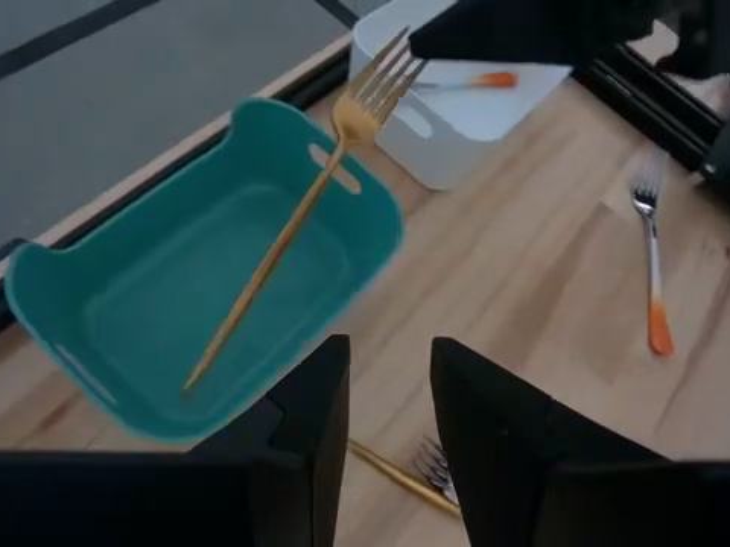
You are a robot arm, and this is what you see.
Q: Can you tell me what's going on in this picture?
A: A gold fork is up above a teal bin on a wooden table, with black gripper parts in view and other cutlery and a white bin nearby.
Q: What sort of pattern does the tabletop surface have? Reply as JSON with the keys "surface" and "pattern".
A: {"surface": "tabletop", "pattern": "wood grain"}
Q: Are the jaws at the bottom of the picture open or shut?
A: Open
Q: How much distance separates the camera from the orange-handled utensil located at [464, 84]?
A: 475 millimetres.
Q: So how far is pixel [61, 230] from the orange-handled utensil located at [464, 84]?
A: 368 millimetres.
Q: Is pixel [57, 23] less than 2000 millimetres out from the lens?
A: Yes.
